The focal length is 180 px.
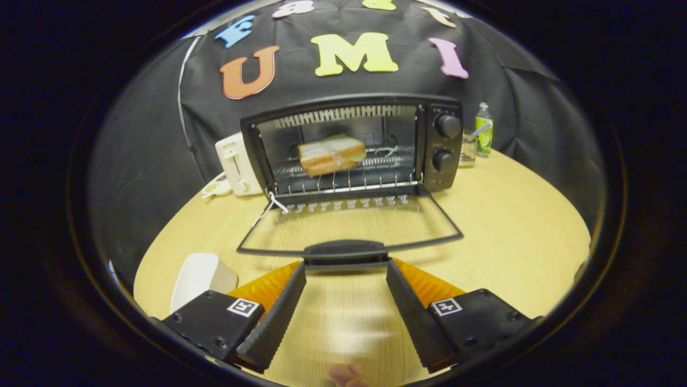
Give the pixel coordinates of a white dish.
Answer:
[201, 277]

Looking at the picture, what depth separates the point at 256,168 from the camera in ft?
0.82

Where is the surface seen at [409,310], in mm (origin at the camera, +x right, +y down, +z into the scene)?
(37, 77, 82)

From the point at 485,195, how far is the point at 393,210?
0.712 ft

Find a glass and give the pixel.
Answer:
(468, 147)

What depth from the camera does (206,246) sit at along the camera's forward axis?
233mm

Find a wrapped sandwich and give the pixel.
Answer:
[330, 155]

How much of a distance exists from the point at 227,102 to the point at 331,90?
0.49 metres

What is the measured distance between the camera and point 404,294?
0.317ft

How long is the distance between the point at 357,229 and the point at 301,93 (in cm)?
65.7

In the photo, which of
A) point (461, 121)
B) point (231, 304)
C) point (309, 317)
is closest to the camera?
point (231, 304)

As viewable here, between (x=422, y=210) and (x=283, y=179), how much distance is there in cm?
24.9

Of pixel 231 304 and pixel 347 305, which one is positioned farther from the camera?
pixel 347 305

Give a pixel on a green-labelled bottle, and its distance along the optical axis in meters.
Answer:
(485,135), 0.373 meters

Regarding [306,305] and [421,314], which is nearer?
[421,314]

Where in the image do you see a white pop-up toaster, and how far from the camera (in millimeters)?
[235,163], 310 millimeters

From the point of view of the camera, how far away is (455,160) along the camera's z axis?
0.793 ft

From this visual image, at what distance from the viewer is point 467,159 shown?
1.241 feet

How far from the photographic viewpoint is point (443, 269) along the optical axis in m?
0.17

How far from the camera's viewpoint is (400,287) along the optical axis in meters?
0.11

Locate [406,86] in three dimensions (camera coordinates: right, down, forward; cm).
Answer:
(23.7, -53.2, 54.4)

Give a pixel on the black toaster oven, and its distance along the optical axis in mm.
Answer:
(440,145), 228 mm

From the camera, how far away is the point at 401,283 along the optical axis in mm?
105
